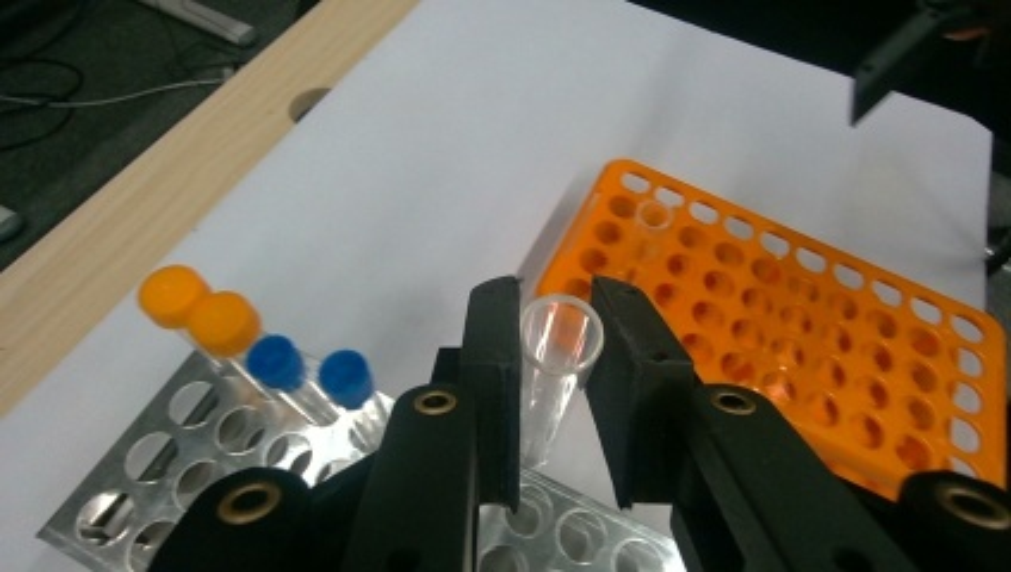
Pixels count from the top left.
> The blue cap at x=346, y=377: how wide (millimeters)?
Somewhere near 19 millimeters.
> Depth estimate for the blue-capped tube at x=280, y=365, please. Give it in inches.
The blue-capped tube at x=280, y=365 sits about 6.7 inches away.
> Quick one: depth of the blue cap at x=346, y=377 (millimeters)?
It's about 166 millimeters away.
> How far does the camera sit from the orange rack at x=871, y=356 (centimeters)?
It's roughly 28.1 centimeters from the lens.
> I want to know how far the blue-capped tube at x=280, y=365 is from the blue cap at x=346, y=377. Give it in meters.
It's about 0.024 meters.
